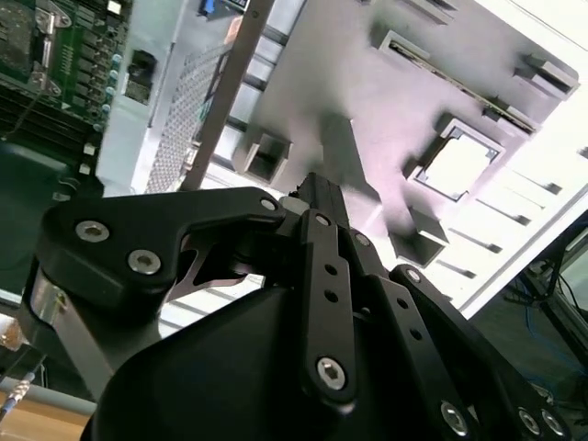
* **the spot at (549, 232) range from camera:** 37cm.
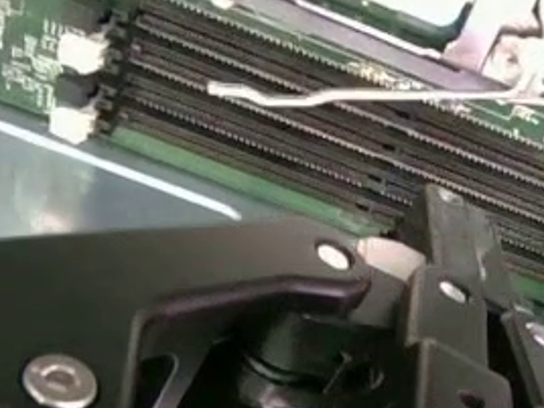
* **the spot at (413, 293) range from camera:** 11cm.
